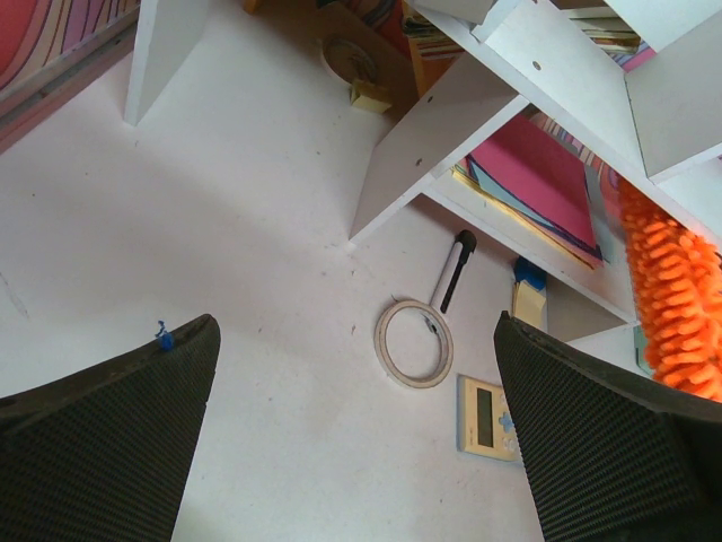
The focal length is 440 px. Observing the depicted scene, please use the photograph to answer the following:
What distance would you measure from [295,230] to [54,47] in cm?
30.0

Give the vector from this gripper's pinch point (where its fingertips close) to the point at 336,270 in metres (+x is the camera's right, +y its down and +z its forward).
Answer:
(-0.024, -0.018, 0.315)

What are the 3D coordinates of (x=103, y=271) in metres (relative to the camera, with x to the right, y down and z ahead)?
(-0.202, 0.001, 0.345)

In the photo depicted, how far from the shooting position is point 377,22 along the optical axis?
0.672 m

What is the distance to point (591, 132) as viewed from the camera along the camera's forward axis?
327 mm

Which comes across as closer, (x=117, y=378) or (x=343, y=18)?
(x=117, y=378)

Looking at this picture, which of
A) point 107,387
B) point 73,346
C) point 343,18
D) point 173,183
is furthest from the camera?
point 343,18

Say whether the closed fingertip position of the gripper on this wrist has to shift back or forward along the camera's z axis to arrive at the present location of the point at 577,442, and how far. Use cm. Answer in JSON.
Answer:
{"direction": "back", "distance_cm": 5.9}

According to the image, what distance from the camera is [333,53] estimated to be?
1.978 ft

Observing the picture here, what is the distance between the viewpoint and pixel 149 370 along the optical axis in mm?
101

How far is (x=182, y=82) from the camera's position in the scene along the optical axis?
1.490ft

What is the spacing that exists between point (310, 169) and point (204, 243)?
0.159 meters

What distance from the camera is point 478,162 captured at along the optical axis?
0.437 m

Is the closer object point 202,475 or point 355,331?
point 202,475

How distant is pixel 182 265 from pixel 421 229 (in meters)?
0.294

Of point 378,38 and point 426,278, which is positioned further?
point 378,38

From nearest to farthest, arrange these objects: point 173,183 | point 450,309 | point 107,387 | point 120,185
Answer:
point 107,387 < point 120,185 < point 173,183 < point 450,309

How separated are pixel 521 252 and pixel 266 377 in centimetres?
28.7

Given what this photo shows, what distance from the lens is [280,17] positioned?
57.6cm

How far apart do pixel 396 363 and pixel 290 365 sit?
11.8 cm

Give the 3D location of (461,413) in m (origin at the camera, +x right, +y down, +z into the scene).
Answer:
(0.106, 0.150, 0.464)

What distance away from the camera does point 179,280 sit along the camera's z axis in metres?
0.374

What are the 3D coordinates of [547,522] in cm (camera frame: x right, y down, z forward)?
(4.5, 6.1, 10.6)

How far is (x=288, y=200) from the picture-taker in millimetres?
467

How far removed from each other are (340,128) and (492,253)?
26.6 cm

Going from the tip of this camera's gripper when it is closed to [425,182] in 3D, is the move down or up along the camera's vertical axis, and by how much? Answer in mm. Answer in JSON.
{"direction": "up", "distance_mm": 97}

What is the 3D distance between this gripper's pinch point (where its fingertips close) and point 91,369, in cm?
7.8
